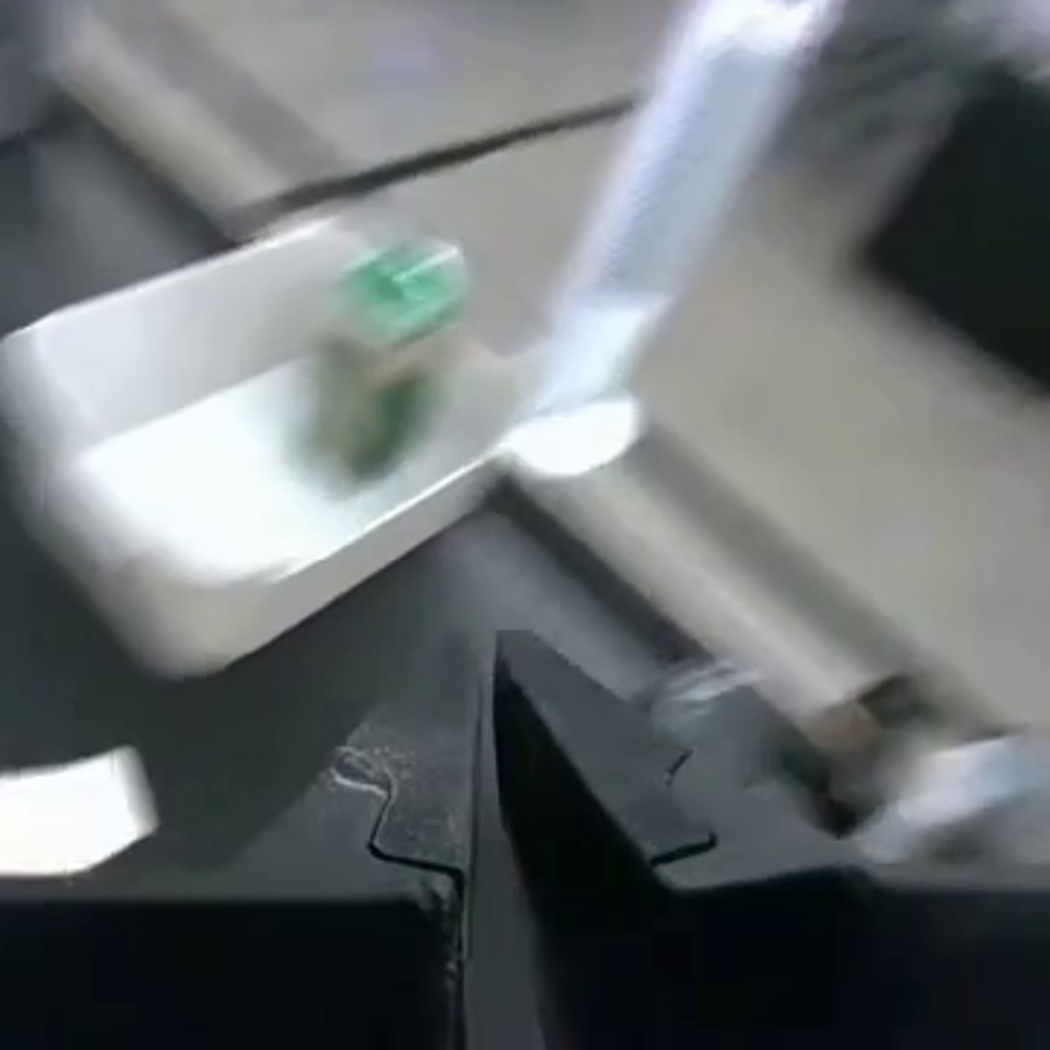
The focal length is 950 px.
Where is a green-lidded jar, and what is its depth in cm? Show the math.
Location: (389, 351)
Edge pixels: (347, 477), (420, 240)
Apparent size = √((420 - 347)² + (477 - 240)²) = 248 px
Actual size ≈ 11.0 cm
Distance from the camera = focal length × actual size / apparent size = 950 × 11.0 / 248 = 42.1 cm
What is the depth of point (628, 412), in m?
1.898
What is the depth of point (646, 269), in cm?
149.3
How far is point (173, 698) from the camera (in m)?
0.369
